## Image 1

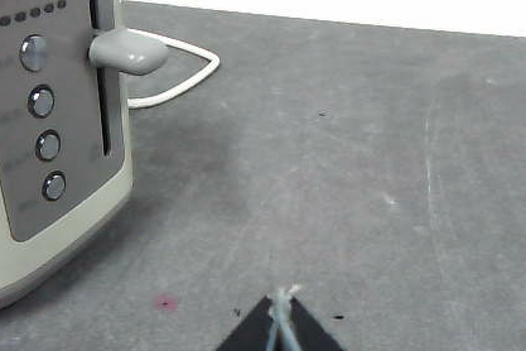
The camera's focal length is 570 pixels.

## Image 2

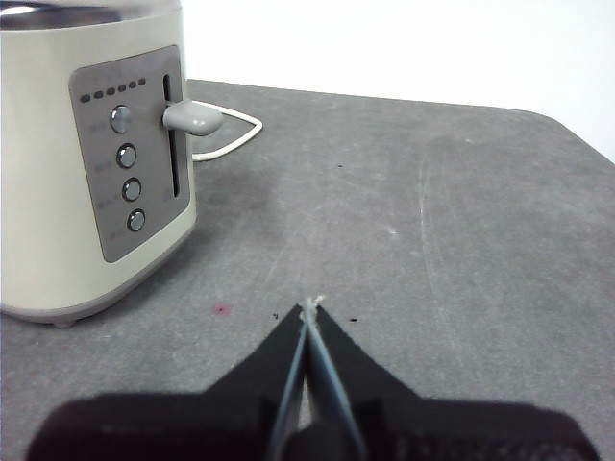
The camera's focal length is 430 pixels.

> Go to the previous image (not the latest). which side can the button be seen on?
Left
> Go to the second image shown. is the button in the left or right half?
Left
